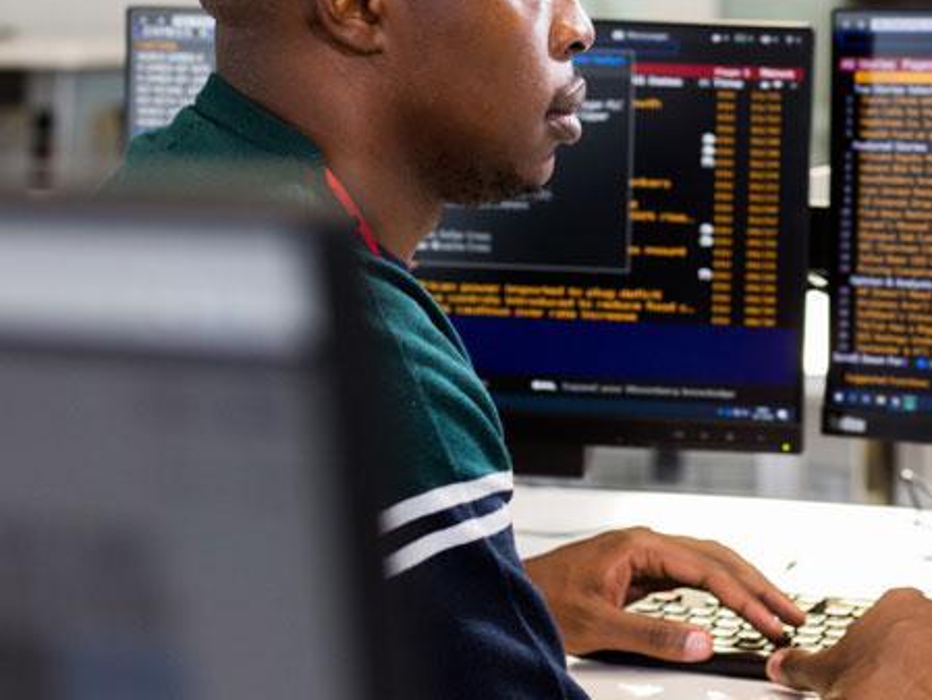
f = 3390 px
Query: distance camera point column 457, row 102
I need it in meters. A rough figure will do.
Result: 2.0 m
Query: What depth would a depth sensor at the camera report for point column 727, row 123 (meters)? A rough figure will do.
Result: 2.5 m
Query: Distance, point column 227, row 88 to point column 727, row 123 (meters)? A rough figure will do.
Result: 0.6 m
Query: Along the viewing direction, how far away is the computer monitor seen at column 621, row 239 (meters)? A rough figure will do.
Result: 2.5 m
